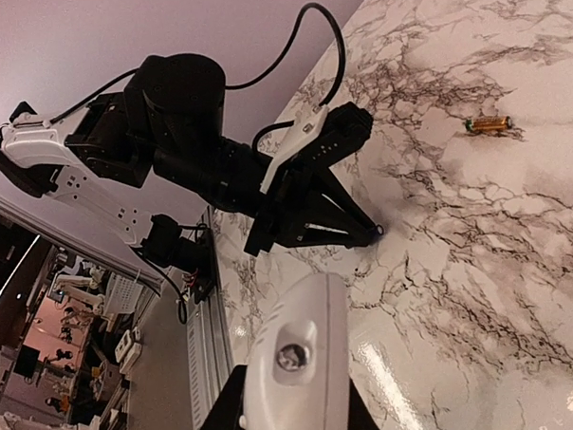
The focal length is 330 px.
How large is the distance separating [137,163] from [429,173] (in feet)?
0.84

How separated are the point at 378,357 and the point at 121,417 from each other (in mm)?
756

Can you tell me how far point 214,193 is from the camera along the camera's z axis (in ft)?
0.87

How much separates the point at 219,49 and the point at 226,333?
0.59 m

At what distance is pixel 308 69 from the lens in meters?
0.73

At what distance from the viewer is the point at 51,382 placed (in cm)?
224.9

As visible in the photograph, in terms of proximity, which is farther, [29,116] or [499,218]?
[29,116]

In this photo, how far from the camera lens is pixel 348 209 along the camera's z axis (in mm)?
281

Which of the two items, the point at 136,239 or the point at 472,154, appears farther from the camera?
the point at 136,239

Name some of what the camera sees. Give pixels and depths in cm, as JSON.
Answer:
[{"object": "remote control", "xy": [299, 352], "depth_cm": 5.7}]

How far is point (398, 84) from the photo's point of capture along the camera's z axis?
1.223 feet

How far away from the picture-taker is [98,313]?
4.207ft

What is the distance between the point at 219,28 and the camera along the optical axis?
64.1 cm

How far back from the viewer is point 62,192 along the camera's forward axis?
412 mm

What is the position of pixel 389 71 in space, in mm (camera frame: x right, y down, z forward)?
(142, -195, 404)

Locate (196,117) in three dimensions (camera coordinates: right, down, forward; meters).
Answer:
(-0.058, -0.064, 0.201)

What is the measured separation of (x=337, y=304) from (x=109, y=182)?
2.646ft

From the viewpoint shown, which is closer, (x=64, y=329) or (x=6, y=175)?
(x=6, y=175)
